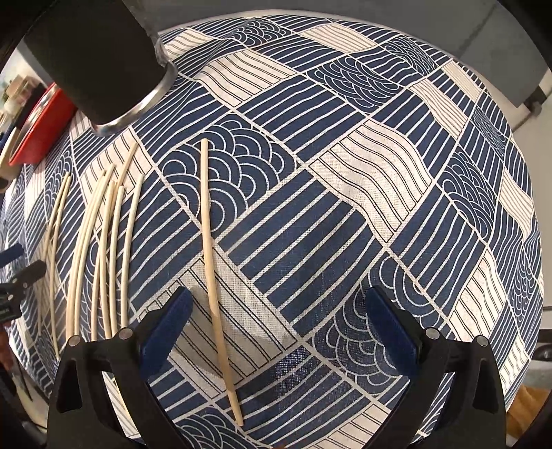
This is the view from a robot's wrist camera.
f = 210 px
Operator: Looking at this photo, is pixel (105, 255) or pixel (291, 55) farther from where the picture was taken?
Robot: I'd go with pixel (291, 55).
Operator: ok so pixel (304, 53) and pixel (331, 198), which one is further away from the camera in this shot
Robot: pixel (304, 53)
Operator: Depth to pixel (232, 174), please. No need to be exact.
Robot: It's 13 centimetres away.
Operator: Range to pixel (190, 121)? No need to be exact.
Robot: 14 centimetres from the camera.
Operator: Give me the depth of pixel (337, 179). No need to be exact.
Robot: The depth is 13 centimetres.
